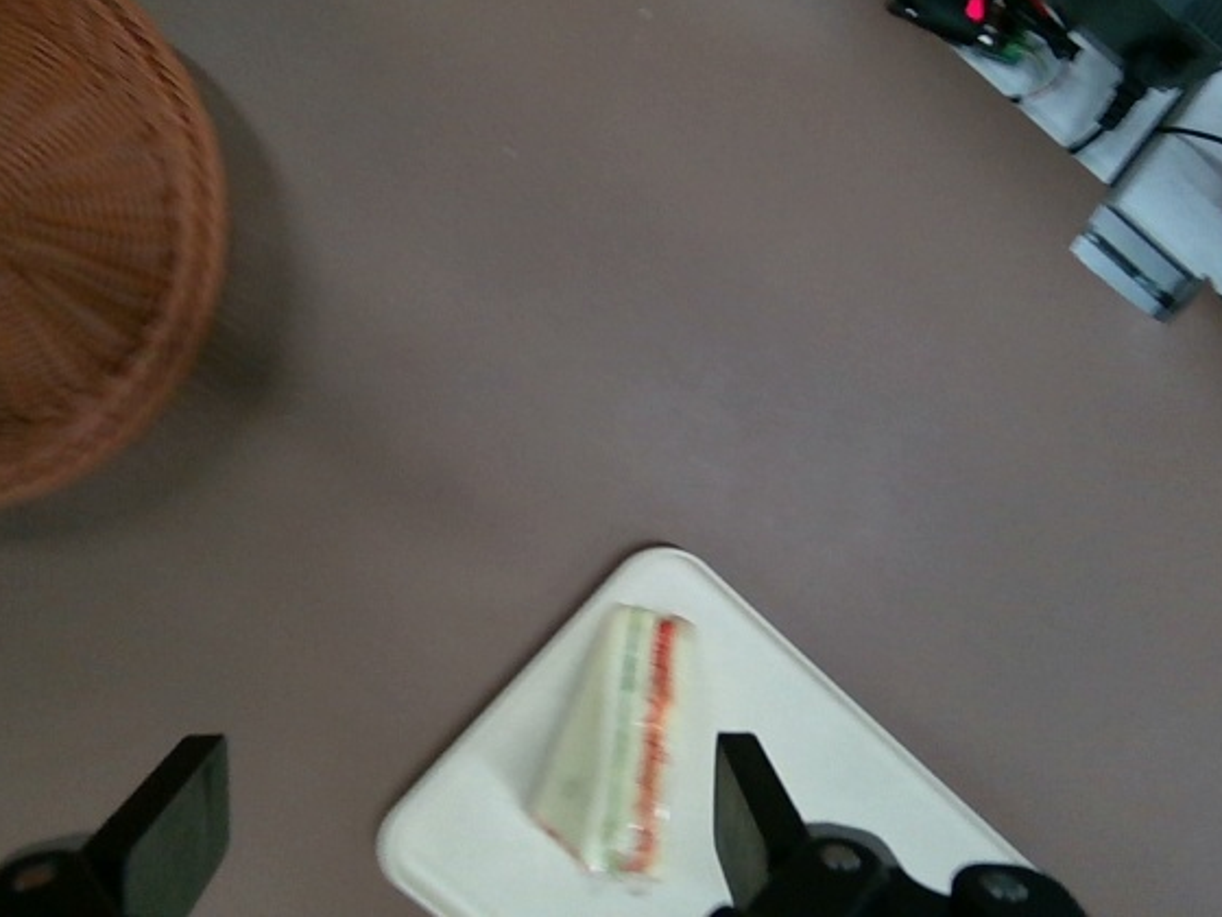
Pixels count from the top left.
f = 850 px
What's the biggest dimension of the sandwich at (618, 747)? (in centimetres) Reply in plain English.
It's about 14.2 cm long.

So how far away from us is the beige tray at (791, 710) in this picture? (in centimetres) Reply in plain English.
Its depth is about 52.4 cm.

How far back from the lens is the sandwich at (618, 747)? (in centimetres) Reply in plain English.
It's roughly 45.5 cm from the lens.

